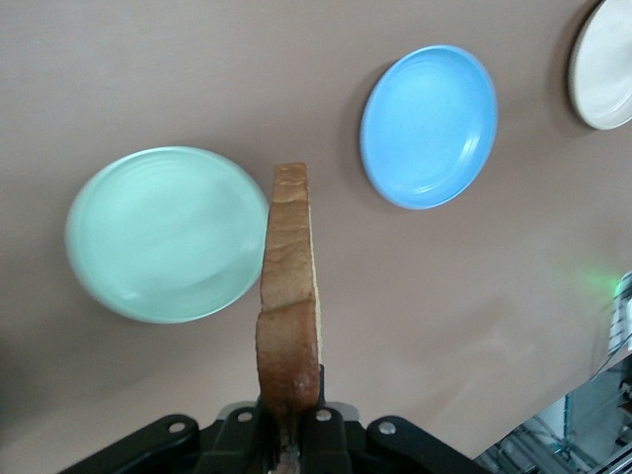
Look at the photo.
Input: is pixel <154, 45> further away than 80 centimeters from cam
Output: No
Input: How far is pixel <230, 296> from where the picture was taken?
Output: 46.7 centimeters
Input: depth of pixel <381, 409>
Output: 66.9 centimeters
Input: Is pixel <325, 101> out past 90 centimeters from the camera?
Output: No
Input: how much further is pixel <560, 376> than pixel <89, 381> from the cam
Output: 39.9 centimeters
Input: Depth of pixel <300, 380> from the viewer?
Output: 11.8 centimeters
